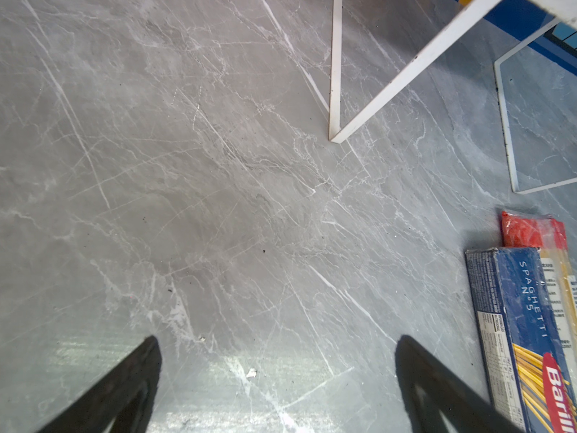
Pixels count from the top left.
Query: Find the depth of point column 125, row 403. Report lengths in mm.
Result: 71 millimeters
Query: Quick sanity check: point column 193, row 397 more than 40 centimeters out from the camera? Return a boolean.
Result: False
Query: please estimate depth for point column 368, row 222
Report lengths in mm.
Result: 252 millimeters
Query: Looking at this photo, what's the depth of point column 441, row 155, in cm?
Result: 31 centimeters
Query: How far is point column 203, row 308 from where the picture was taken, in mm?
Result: 184 millimeters
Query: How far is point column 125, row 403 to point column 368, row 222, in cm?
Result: 23 centimeters
